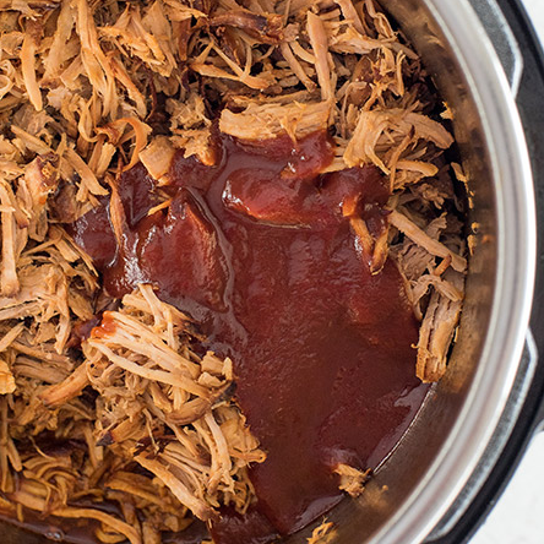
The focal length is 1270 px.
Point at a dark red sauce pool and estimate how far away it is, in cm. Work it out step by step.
Location: (278, 309)
Endpoints: (219, 140), (337, 496)
Size in pixels = √((337 − 219)² + (496 − 140)²) = 375 px
True size ≈ 11.1 cm
Distance from the camera = focal length × true size ÷ size in pixels = 1270 × 11.1 ÷ 375 = 37.6 cm
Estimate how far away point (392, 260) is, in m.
0.381
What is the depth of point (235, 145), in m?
0.381
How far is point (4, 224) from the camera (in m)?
0.381
